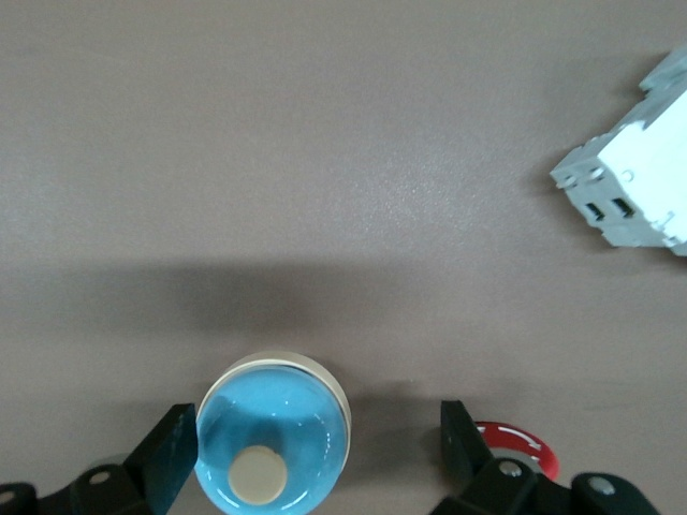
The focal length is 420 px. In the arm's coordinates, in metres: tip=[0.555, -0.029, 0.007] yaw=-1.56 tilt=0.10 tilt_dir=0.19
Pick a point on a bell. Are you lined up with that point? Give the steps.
Bell: at (272, 446)
Going straight down, the gripper lands at: (318, 410)
Gap right in the picture ≈ -0.014 m
Gap up in the picture ≈ -0.004 m
Picture right, in the arm's axes = (cos(yaw), sin(yaw)) = (cos(-1.56), sin(-1.56)) = (0.011, -1.000)
Picture up, in the arm's axes = (-sin(yaw), cos(yaw)) = (1.000, 0.011)
Move = gap right * picture right + gap up * picture up = -0.014 * (0.011, -1.000) + (-0.004) * (1.000, 0.011) = (-0.004, 0.014) m
New position = tip + move = (0.555, -0.029) + (-0.004, 0.014) = (0.551, -0.015) m
Distance to move = sqrt((-0.004)^2 + 0.014^2) = 0.015 m
Lined up (within 0.02 m)? 0.015 < 0.02, so yes
